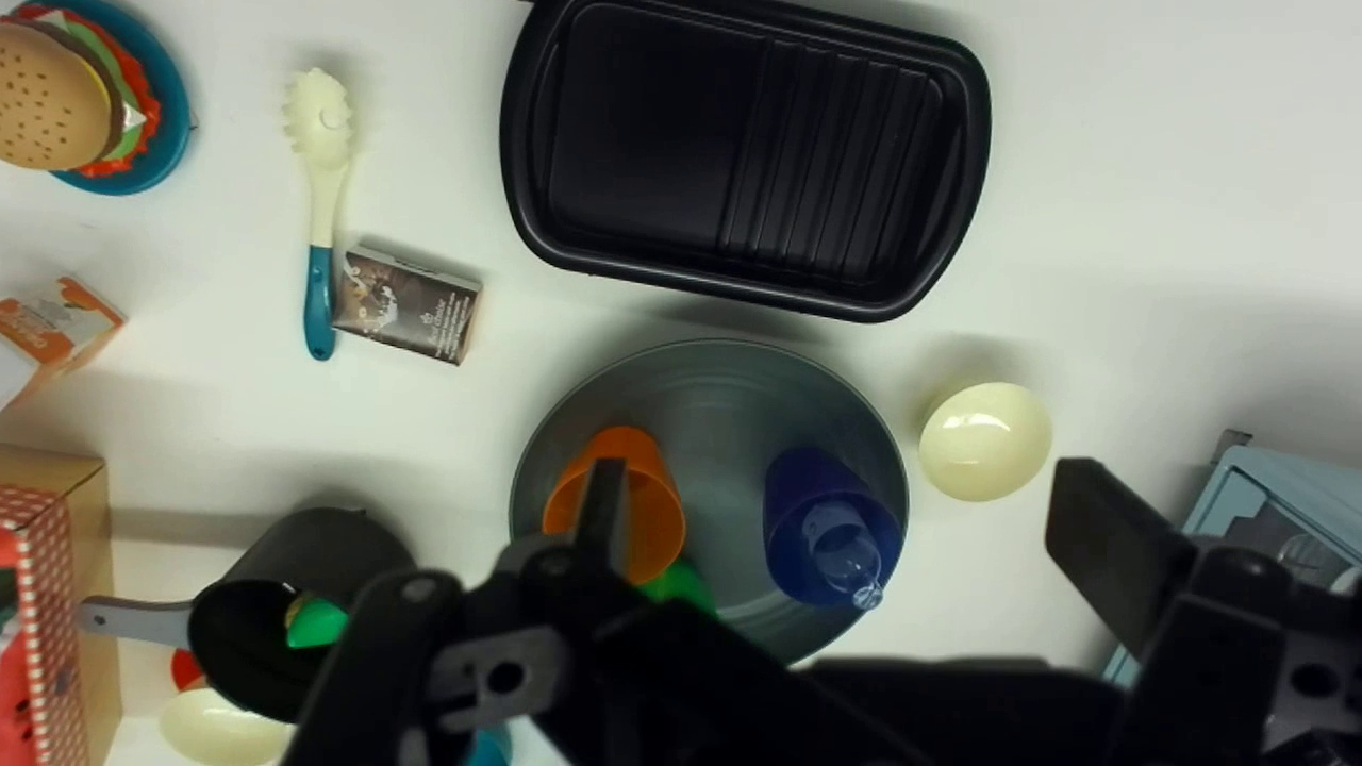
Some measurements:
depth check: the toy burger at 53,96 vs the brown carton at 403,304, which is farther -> The brown carton
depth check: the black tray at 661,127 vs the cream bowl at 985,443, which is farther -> The cream bowl
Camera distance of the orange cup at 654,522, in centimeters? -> About 45.2cm
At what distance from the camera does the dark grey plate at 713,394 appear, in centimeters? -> About 48.7cm
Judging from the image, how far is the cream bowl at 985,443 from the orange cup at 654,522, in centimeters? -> About 21.4cm
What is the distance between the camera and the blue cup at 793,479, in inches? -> About 18.3in
